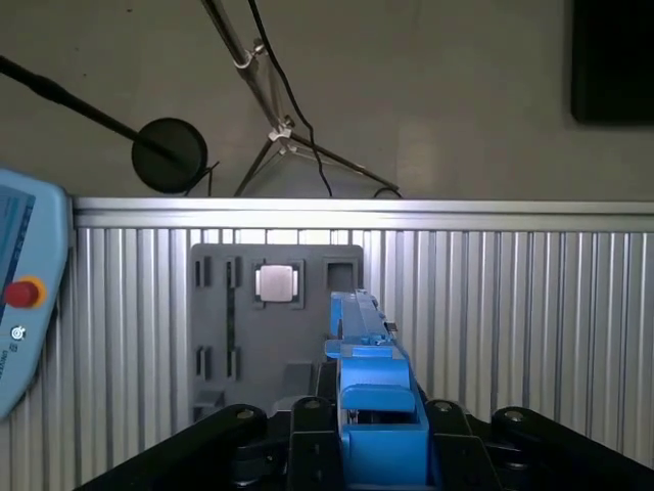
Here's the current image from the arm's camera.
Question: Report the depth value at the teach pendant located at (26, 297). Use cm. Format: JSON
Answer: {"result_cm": 43.8}

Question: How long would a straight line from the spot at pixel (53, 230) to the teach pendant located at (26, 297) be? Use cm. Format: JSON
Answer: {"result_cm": 7.8}

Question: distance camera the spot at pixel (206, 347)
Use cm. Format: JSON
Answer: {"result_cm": 48.1}

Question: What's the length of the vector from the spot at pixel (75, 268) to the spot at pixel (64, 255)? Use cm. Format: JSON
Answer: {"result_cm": 4.1}

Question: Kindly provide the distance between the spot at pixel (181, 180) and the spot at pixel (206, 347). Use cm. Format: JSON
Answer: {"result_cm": 87.4}

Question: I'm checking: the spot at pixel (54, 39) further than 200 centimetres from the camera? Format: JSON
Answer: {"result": false}

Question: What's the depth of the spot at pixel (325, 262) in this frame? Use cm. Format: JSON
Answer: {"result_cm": 47.2}

